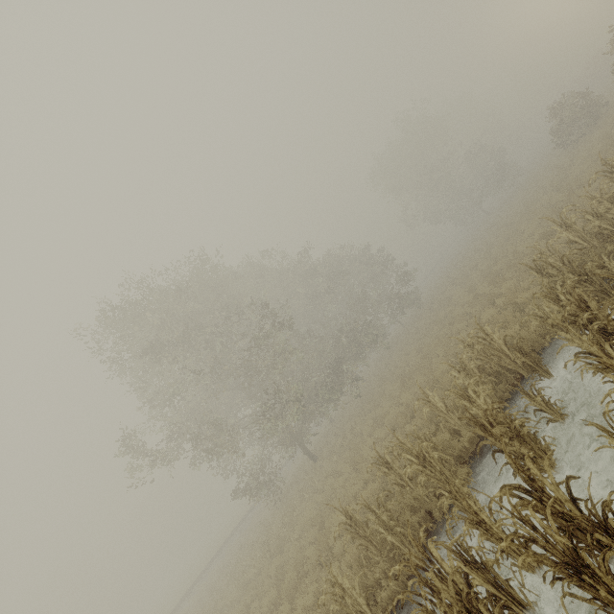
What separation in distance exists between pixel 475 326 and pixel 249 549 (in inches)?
736

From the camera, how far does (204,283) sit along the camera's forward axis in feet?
72.0

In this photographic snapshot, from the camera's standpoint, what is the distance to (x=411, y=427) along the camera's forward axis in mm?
10328

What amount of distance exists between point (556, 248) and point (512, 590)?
835 cm

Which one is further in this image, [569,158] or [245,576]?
[569,158]

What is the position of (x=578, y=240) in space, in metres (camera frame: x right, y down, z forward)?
(7.48, -1.83, 8.44)

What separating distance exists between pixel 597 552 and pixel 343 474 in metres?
11.8

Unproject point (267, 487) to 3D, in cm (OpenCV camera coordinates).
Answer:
(-284, 1289, 2188)

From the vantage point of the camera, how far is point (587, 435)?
543cm

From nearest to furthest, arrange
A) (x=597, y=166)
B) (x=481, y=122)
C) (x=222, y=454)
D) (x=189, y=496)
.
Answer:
(x=597, y=166) → (x=222, y=454) → (x=481, y=122) → (x=189, y=496)

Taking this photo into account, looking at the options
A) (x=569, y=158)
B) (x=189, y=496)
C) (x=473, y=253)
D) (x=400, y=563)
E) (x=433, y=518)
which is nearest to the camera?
(x=400, y=563)

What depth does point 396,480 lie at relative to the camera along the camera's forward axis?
7246 millimetres

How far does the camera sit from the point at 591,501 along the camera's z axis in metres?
3.84

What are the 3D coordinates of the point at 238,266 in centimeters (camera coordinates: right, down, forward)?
(-627, -373, 2806)

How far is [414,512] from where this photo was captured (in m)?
7.22

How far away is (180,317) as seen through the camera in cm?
1828

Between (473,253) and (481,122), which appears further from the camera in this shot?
(481,122)

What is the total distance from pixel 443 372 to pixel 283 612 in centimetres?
902

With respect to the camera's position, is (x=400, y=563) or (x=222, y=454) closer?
(x=400, y=563)

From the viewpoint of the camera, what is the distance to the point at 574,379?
21.4 feet
